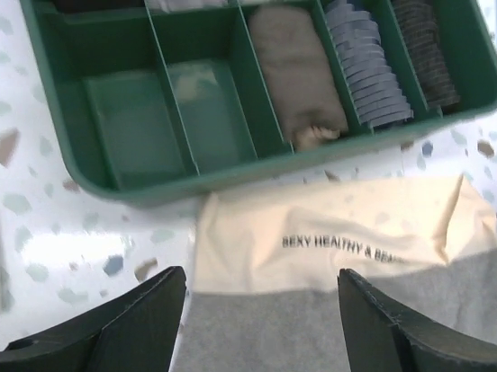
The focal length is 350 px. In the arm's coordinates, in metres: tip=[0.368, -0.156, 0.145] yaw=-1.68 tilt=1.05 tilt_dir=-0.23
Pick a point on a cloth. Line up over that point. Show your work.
Cloth: at (291, 56)
Going straight down, the gripper lands at: (230, 281)
Error right in the picture ≈ 0.030 m
Error up in the picture ≈ 0.153 m
Picture right, in the arm's axes = (cos(yaw), sin(yaw)) = (cos(-1.68), sin(-1.68)) = (-0.109, -0.994)
Picture up, in the arm's axes = (-sin(yaw), cos(yaw)) = (0.994, -0.109)
Move = error right * picture right + error up * picture up = 0.030 * (-0.109, -0.994) + 0.153 * (0.994, -0.109) = (0.149, -0.046) m
Goal = tip + move = (0.368, -0.156) + (0.149, -0.046) = (0.517, -0.202) m
Distance to move = sqrt(0.149^2 + (-0.046)^2) = 0.156 m
Lined up before moving (within 0.02 m)? 0.156 >= 0.02, so no
